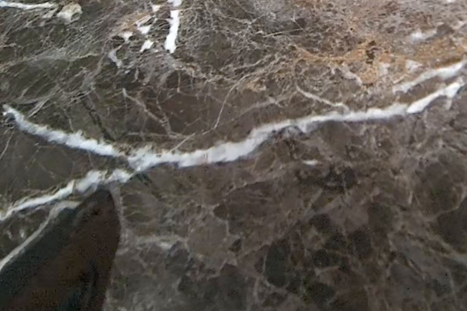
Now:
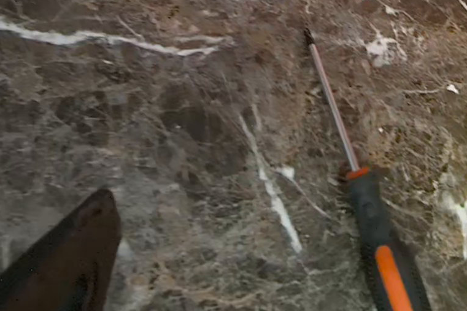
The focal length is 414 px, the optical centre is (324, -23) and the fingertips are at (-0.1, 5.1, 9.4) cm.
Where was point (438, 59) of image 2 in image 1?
out of view
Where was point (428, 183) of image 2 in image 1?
out of view
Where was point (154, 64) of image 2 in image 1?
[381, 142]
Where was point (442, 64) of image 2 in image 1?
out of view
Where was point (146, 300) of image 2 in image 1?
out of view
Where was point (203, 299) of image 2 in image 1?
out of view
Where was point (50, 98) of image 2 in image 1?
[252, 253]
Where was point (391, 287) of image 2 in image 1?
out of view
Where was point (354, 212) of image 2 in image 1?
out of view
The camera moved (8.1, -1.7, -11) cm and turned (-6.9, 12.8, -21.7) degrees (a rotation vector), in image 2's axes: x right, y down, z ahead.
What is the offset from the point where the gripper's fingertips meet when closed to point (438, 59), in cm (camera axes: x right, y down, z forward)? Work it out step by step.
Match in image 1: out of view, so can't triangulate
Depth by eye ~ 33.6 cm
Right of the camera ~ 9.3 cm
Down from the camera ~ 6.3 cm
Offset = (right, down, depth) - fingertips = (9.3, 6.3, 33.6) - (-0.1, 5.1, 9.4) = (9.4, 1.2, 24.2) cm
Would the fingertips close on that exact spot? no
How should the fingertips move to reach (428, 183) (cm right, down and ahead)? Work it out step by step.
Match in image 1: out of view, so can't triangulate
Depth by eye ~ 28.5 cm
Right of the camera ~ 7.2 cm
Down from the camera ~ 13.3 cm
Offset = (right, down, depth) - fingertips = (7.2, 13.3, 28.5) - (-0.1, 5.1, 9.4) = (7.3, 8.2, 19.1) cm
Would the fingertips close on that exact spot? no
